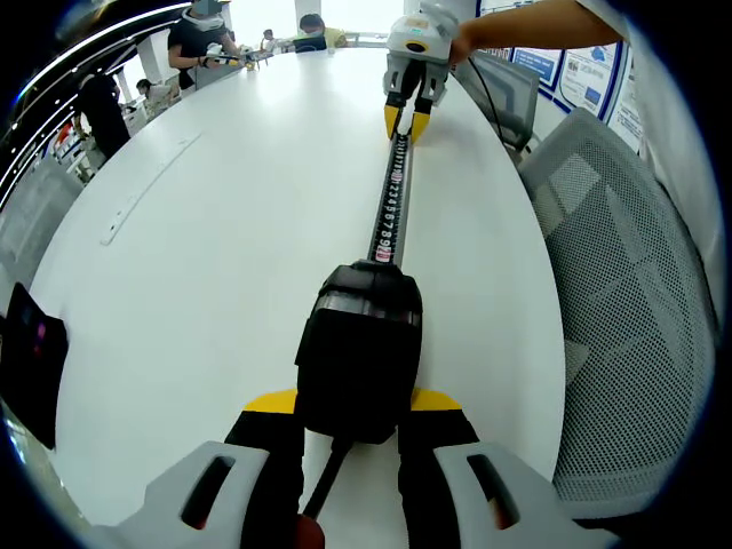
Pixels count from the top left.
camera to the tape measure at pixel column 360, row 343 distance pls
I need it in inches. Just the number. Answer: 3.0
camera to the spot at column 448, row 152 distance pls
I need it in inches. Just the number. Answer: 11.6
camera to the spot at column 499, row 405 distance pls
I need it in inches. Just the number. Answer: 5.7
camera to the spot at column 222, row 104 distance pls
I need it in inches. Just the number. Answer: 18.6
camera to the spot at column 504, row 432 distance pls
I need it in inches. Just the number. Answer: 5.3
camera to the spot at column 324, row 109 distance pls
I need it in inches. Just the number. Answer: 14.9
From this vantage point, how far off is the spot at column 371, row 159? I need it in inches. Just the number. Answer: 11.0
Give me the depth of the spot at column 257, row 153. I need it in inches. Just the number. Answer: 11.7
